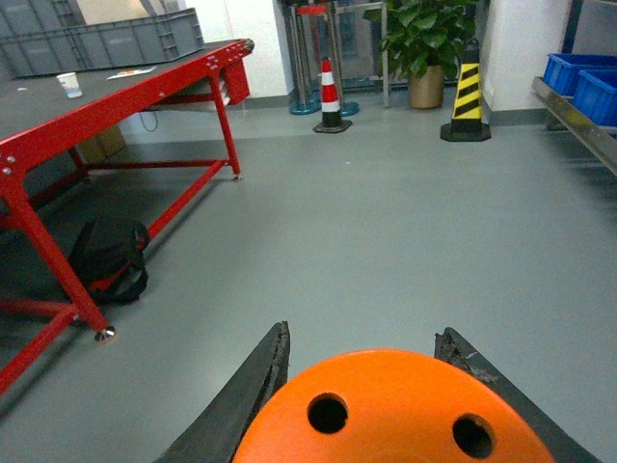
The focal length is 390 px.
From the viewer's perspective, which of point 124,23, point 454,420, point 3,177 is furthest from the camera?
point 124,23

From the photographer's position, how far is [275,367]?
68 millimetres

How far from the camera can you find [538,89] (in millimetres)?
2458

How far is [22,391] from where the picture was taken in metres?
1.37

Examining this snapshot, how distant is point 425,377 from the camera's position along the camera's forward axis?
0.07 metres

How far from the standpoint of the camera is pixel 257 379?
72mm

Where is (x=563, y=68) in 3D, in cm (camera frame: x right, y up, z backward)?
(140.7, 96.5, -215.6)

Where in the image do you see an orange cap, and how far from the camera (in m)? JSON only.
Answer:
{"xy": [394, 409], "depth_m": 0.064}

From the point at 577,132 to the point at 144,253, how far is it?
90.60 inches

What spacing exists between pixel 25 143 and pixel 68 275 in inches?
18.01

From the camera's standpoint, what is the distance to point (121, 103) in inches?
61.13

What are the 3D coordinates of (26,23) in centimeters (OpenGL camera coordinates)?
(-168.0, 126.2, -224.1)

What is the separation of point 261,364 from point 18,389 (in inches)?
69.19

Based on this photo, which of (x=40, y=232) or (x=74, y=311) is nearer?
(x=40, y=232)

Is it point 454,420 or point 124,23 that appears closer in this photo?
point 454,420

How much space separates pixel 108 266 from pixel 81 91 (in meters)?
0.78

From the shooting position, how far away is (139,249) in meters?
1.67

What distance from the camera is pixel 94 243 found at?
5.046 feet
